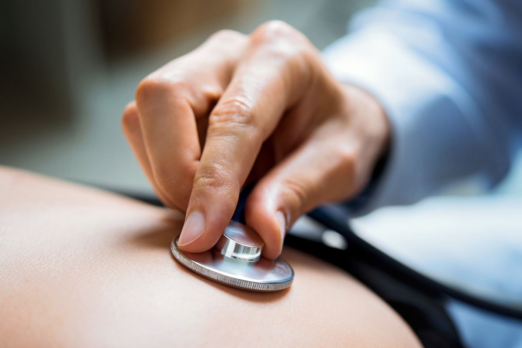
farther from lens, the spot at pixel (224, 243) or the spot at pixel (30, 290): the spot at pixel (224, 243)
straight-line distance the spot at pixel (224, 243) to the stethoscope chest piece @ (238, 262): 9 mm
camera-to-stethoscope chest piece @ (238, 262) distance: 228 mm
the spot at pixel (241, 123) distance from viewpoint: 253 mm
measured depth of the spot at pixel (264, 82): 271 mm
